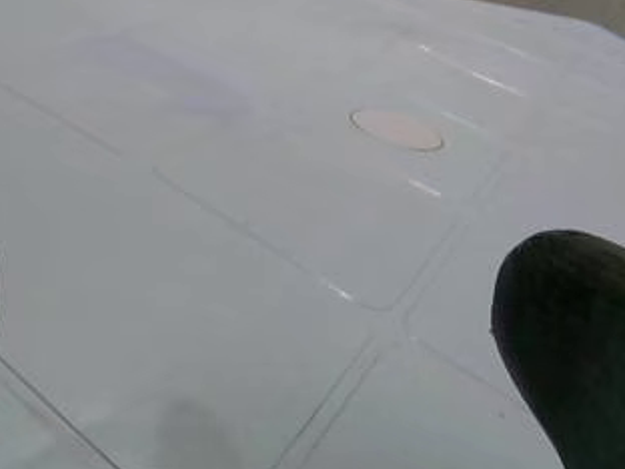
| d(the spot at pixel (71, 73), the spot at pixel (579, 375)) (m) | 0.34 |
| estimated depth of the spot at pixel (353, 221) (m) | 0.32 |
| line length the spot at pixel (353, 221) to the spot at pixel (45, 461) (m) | 0.17 |
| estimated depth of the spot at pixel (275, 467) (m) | 0.19 |
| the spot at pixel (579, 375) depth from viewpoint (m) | 0.09 |
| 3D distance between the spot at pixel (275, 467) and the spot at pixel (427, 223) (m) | 0.17 |
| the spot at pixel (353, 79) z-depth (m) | 0.49 |
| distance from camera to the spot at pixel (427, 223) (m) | 0.34 |
